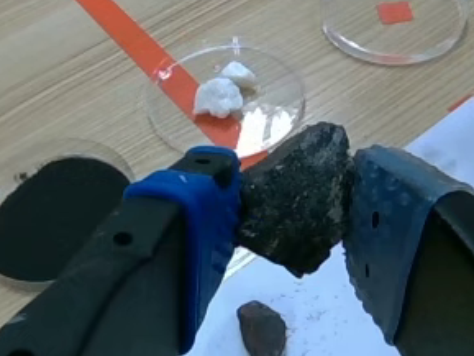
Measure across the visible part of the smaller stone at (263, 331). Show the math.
Actual span ≈ 1.9 cm
Edges: (242, 342), (282, 322)
Span in pixels = sqrt((282 - 242)^2 + (342 - 322)^2) = 45 px
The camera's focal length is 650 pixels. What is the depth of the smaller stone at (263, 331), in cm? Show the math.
Distance from the camera = focal length * actual span / span in pixels = 650 * 1.9 / 45 = 27.4 cm
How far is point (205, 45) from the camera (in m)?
0.405
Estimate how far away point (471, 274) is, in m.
0.100
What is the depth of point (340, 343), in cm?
28.2
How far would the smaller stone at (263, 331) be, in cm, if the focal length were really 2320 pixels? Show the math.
Distance from the camera = focal length * actual span / span in pixels = 2320 * 1.9 / 45 = 98.0 cm
